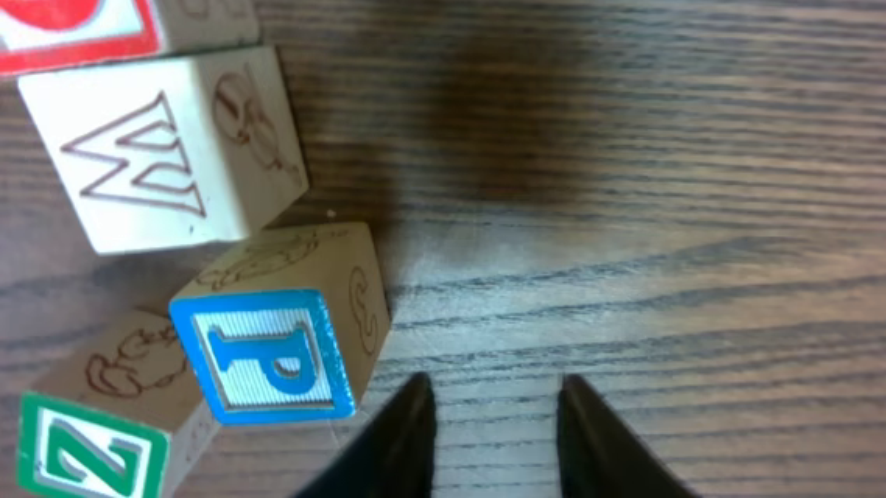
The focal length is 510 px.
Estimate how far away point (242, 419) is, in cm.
10.1
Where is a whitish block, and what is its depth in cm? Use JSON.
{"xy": [282, 319], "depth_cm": 9.1}
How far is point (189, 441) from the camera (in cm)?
11.2
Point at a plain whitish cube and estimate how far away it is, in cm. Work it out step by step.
Position in the image: (167, 131)
Edges: (154, 61), (177, 246)
Span in the image = sqrt((177 - 154)^2 + (246 - 61)^2) = 186 px
Real span ≈ 3.1 cm
Depth = focal length * real span / span in the image = 510 * 3.1 / 186 = 8.5 cm
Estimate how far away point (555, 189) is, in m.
0.111
